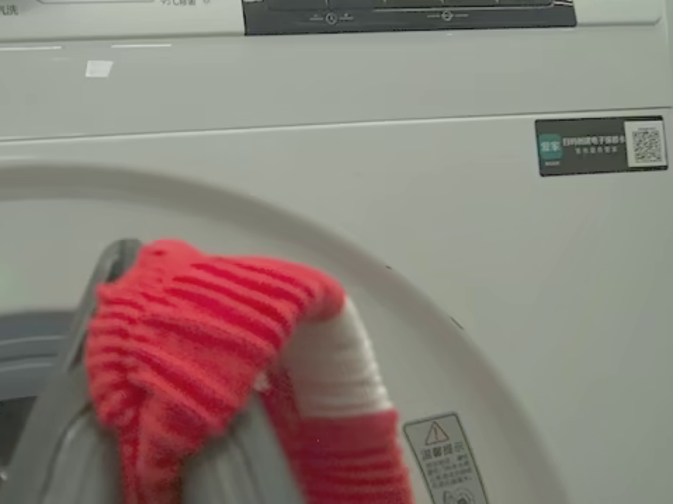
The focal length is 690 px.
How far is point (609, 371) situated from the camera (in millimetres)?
324

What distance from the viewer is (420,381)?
0.306 m

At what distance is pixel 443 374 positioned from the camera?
0.306m

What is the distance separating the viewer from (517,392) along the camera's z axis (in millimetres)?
306

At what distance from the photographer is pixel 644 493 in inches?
13.31

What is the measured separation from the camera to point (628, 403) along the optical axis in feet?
1.080

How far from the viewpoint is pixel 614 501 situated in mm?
334

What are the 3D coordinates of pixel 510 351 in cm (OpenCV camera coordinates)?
(6.5, 3.7, 30.3)

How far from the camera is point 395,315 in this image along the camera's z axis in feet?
0.955

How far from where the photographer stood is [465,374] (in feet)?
1.006
